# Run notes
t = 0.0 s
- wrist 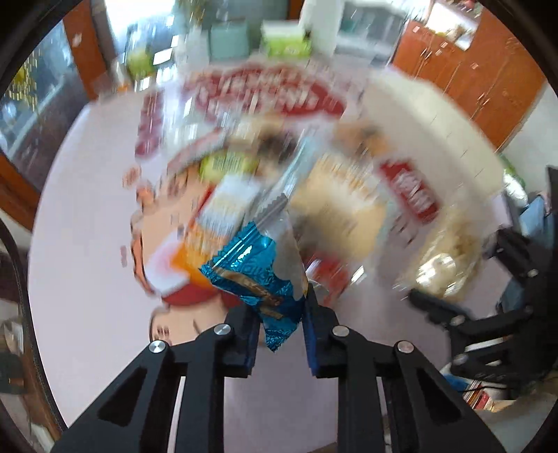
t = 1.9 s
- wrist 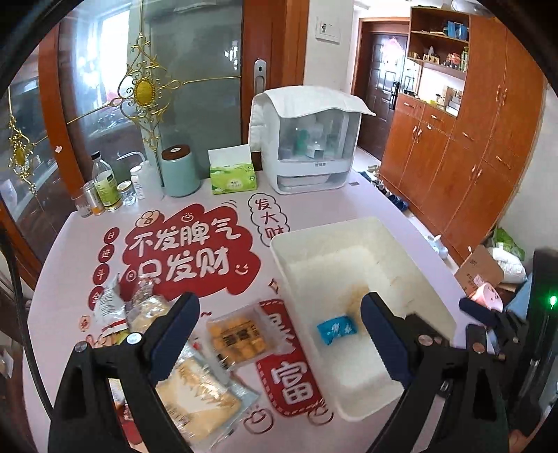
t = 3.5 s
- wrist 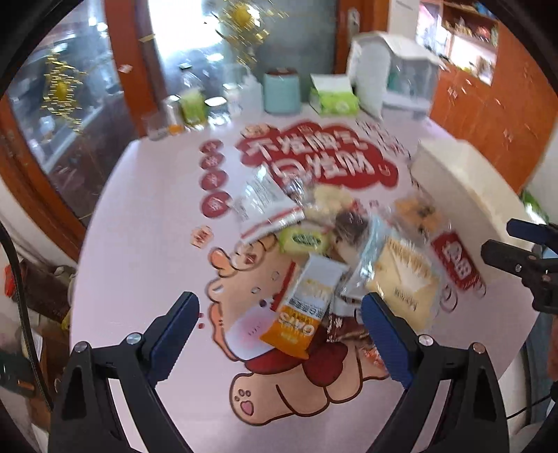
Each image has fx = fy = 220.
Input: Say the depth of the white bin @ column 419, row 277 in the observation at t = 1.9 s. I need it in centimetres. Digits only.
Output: 32.1
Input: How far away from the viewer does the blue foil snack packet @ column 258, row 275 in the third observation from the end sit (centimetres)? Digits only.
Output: 8.1
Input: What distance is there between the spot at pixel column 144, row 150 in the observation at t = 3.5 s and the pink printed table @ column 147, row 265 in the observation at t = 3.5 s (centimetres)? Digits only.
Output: 39.2
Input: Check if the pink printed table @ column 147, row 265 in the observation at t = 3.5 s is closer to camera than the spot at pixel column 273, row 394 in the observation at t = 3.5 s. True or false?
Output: False
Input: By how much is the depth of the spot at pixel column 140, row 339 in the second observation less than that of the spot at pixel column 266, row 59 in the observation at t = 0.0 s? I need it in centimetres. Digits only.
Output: 38.2
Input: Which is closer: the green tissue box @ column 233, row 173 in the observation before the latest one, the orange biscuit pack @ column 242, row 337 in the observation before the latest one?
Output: orange biscuit pack
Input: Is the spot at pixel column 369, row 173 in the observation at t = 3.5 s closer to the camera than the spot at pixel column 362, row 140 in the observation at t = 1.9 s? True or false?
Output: True
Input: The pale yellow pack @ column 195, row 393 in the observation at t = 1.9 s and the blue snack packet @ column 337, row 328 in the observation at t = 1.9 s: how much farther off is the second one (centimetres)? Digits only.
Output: 9.1
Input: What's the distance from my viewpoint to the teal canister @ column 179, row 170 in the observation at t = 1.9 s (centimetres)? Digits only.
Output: 52.7
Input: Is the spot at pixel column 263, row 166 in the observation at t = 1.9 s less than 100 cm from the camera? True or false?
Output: True
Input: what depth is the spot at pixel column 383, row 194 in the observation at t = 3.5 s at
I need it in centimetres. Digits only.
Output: 35.5
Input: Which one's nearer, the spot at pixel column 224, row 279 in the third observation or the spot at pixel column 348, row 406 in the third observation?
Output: spot at pixel column 348, row 406 in the third observation
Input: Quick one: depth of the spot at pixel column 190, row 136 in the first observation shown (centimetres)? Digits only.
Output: 23.4
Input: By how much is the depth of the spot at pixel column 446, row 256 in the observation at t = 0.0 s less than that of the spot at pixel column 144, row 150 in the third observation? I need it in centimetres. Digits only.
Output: 34.8
